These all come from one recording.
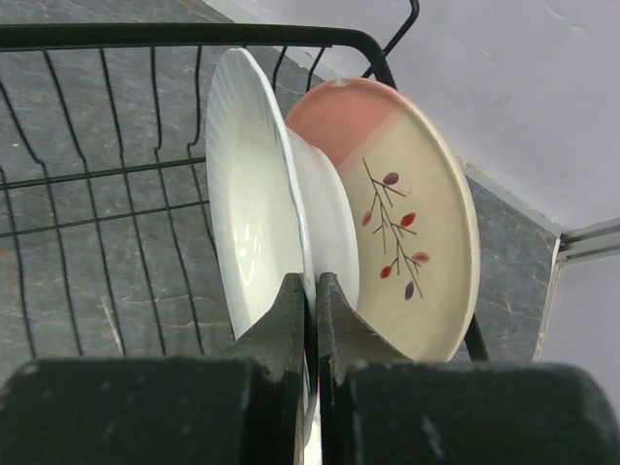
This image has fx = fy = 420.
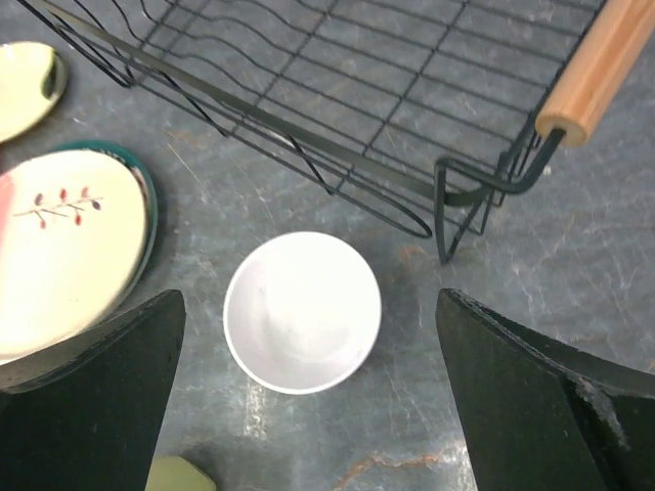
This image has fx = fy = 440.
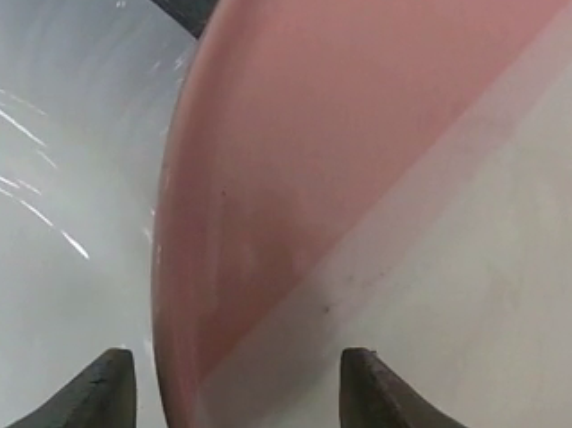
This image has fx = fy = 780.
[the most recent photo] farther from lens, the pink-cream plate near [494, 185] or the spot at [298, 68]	The pink-cream plate near [494, 185].
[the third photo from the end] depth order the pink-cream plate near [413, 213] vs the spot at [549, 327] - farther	The spot at [549, 327].
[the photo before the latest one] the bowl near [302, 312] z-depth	35 cm.
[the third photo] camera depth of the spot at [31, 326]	17 cm.
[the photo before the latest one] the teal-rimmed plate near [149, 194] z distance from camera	40 cm.
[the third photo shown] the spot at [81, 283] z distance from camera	17 cm.
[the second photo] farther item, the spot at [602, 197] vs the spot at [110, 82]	The spot at [110, 82].
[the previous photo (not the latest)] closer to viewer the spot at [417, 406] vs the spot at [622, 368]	The spot at [622, 368].
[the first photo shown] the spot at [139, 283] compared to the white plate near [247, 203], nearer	The white plate near [247, 203].
